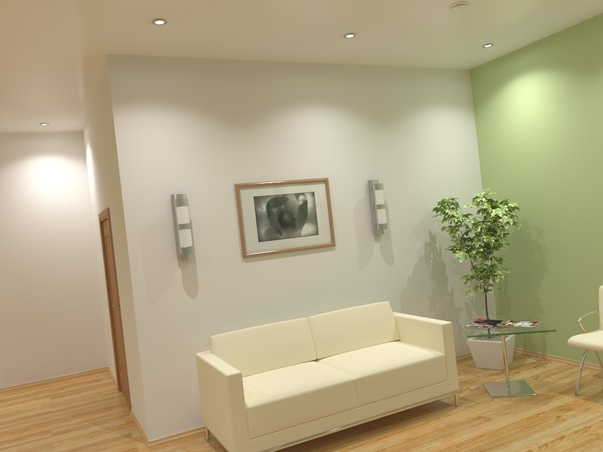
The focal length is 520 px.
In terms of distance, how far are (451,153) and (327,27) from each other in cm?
242

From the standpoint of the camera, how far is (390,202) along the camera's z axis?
564 centimetres

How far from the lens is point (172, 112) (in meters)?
4.65

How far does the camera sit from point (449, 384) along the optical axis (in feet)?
14.9

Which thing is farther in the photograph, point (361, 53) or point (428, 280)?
point (428, 280)

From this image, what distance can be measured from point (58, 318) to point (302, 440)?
456 cm

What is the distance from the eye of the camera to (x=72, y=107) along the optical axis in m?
5.98

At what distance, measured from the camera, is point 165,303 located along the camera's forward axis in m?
4.54

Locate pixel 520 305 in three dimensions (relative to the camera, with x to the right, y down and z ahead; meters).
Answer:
(2.48, 0.89, 5.90)

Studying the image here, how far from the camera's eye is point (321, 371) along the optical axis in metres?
4.31

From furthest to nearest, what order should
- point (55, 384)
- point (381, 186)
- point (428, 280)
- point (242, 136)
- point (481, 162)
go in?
point (55, 384), point (481, 162), point (428, 280), point (381, 186), point (242, 136)

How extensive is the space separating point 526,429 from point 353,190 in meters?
2.68

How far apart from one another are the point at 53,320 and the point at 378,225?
4624mm

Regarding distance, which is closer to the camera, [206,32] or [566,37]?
[206,32]

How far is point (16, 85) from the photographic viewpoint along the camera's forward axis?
4.99 meters

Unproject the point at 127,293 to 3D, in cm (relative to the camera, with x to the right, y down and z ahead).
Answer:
(-158, 61, 474)

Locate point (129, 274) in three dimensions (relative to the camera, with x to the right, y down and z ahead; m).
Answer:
(-1.47, 0.42, 4.48)

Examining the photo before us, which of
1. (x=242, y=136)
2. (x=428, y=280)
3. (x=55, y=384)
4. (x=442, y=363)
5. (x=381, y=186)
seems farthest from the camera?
(x=55, y=384)

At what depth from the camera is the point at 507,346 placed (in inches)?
214

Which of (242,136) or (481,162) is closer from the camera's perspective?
(242,136)

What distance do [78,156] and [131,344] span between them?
137 inches

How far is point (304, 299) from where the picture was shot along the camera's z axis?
514 cm

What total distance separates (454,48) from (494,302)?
2972 mm
